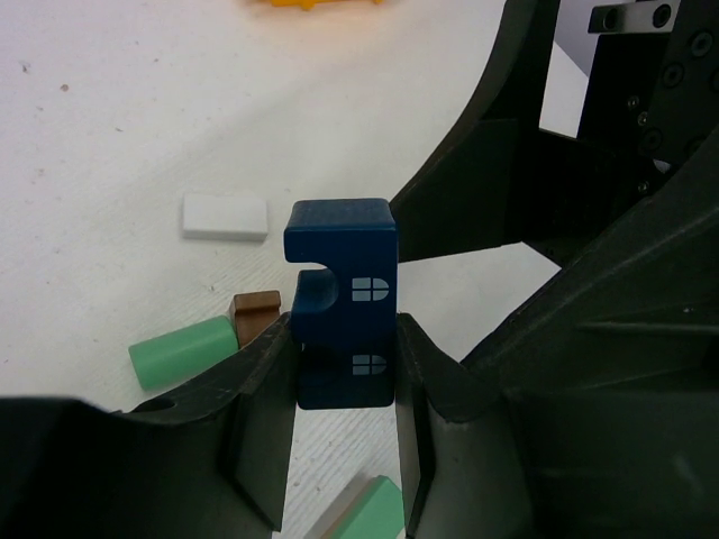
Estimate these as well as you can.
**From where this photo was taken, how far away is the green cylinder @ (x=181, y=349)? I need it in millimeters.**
260 millimeters

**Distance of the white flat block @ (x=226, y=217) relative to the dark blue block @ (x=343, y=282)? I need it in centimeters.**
22.3 centimeters

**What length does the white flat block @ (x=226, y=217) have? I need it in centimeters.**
6.1 centimeters

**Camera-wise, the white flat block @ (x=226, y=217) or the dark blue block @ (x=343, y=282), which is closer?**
the dark blue block

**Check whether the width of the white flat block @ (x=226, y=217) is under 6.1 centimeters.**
yes

